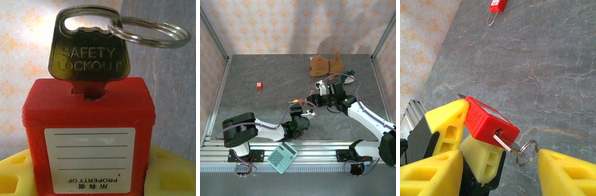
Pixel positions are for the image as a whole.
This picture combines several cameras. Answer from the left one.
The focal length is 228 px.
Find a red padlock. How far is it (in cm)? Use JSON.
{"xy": [88, 134], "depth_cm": 6.6}
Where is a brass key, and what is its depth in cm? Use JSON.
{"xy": [88, 55], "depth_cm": 6.6}
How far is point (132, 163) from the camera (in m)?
0.070
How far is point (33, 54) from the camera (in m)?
0.620
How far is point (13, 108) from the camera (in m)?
0.693
